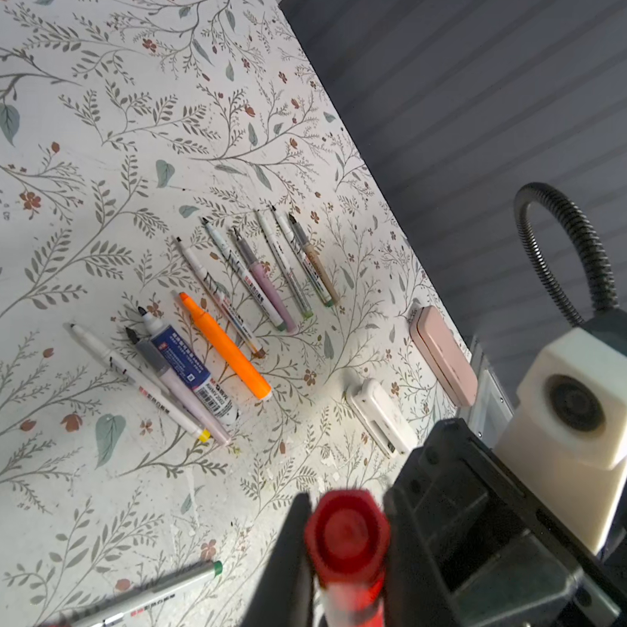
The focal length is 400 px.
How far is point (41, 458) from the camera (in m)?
0.253
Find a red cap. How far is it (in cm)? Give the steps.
Location: (346, 531)
Endpoints: (340, 583), (354, 489)
Span in the image = √((354 - 340)² + (583 - 489)²) = 95 px
Real span ≈ 1.8 cm
Distance from the camera = focal length × real span / span in the image = 400 × 1.8 / 95 = 7.6 cm
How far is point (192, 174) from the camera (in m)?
0.416
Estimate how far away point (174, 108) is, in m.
0.424
